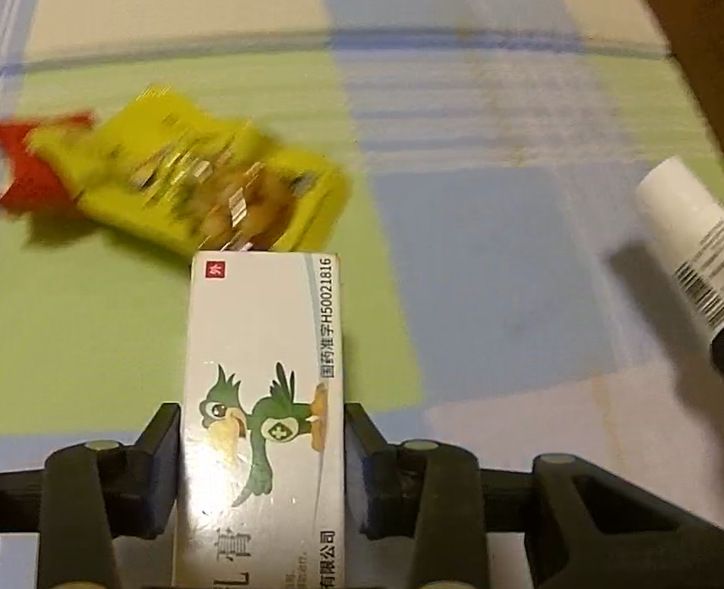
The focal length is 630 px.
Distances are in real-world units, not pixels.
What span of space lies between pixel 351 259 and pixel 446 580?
0.569 ft

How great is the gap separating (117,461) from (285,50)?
0.737 feet

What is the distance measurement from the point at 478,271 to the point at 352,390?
70mm

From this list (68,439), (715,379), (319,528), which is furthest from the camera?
(715,379)

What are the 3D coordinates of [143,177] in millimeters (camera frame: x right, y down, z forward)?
(-78, -42, 216)

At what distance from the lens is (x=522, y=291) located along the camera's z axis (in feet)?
0.794

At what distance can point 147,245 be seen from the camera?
22.2 centimetres

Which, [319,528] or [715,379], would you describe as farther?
[715,379]

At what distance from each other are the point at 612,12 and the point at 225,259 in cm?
31.2

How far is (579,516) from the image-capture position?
0.265 feet

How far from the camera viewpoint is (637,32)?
0.337 metres

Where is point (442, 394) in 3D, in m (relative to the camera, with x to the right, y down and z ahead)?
(0.028, 0.035, 0.217)

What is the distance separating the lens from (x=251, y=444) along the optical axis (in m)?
0.138

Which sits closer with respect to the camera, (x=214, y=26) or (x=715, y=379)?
(x=715, y=379)

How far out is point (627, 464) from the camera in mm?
217

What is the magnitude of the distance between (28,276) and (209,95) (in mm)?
110

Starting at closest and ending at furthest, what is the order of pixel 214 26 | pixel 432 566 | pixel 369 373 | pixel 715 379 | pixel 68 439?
pixel 432 566 → pixel 68 439 → pixel 369 373 → pixel 715 379 → pixel 214 26

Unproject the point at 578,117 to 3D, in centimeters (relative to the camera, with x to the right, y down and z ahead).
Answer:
(10.9, -8.5, 29.2)

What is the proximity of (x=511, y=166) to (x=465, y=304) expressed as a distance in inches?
2.90

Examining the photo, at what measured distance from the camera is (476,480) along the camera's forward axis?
94 millimetres

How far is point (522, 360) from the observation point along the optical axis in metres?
0.229

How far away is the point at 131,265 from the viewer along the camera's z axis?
0.712 feet

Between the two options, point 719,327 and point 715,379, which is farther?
point 715,379
